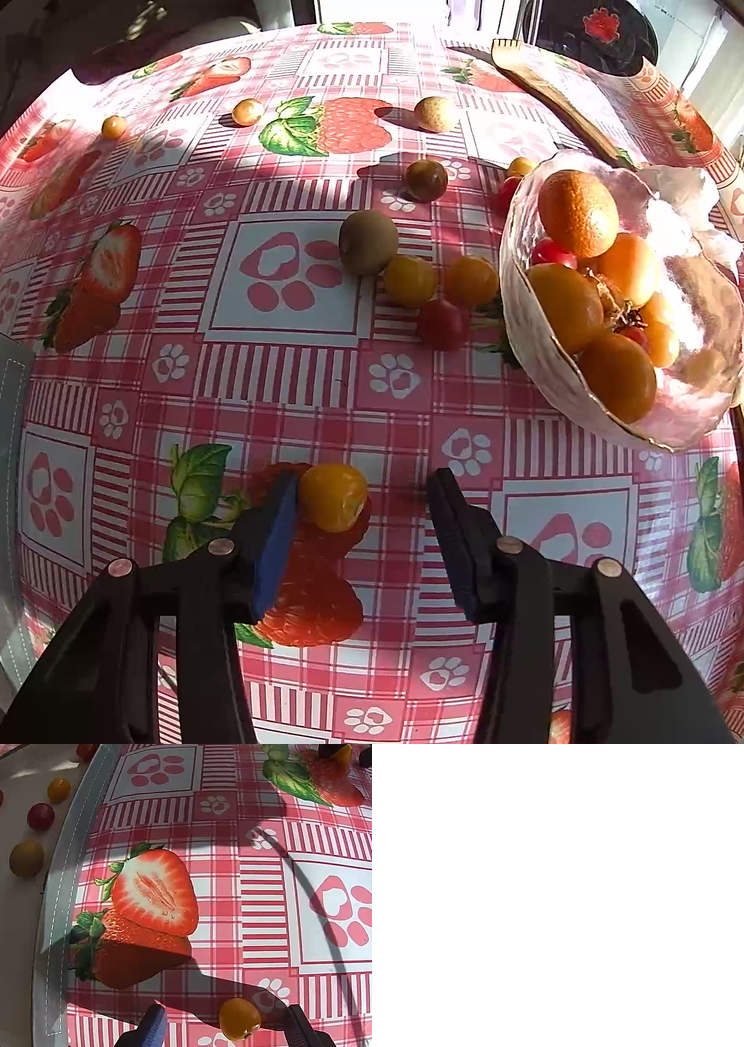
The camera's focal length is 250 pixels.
> What's the as-the-crow-flies distance from the yellow cherry tomato @ (239, 1018) to the surface at (371, 829)?
Roughly 16.5 cm.
> Is the surface at (226, 1027) nearer than 6.1 cm to the camera or not?
No.
> Between the surface at (369, 972) and the surface at (135, 1012), how far is it?
About 13.7 cm.
> What is the distance between the camera and the yellow cherry tomato @ (239, 1018)?
That's 10.1 cm.
